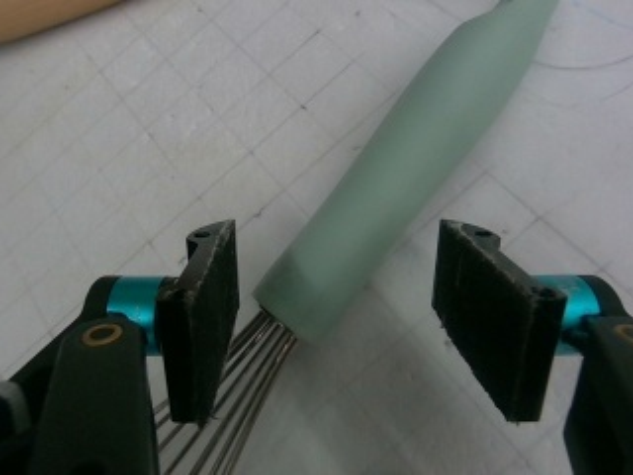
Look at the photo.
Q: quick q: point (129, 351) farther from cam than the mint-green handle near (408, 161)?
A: No.
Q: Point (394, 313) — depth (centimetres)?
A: Approx. 12 centimetres.
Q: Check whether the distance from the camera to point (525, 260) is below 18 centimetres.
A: Yes.
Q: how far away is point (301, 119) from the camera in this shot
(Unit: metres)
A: Approx. 0.15 metres.
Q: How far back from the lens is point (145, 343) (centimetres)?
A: Approx. 7 centimetres.
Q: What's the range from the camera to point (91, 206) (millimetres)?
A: Approx. 155 millimetres.
